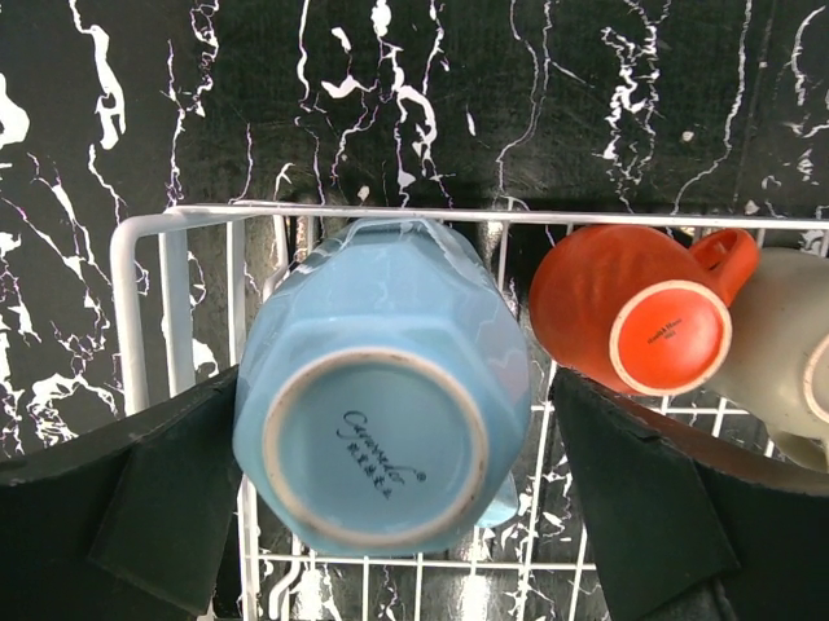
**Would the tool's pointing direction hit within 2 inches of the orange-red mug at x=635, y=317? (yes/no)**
no

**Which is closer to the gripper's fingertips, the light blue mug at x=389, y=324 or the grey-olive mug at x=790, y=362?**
the light blue mug

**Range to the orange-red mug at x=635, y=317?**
approximately 6.1 inches

